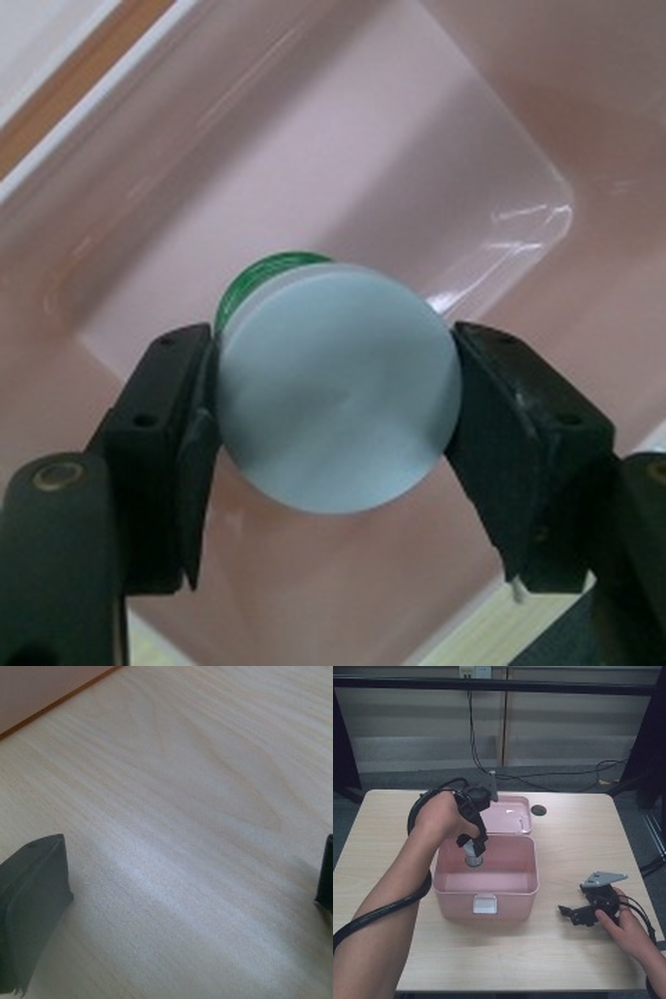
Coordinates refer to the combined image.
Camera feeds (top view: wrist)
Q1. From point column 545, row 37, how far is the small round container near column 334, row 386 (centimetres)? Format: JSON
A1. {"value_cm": 18.9}

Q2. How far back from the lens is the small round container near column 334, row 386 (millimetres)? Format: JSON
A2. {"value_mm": 94}

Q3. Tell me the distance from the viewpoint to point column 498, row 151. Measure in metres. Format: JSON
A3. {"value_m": 0.273}

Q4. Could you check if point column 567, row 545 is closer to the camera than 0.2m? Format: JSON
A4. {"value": true}

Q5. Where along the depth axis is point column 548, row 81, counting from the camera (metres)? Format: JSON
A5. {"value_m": 0.239}

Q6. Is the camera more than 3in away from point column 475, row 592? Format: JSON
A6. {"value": true}

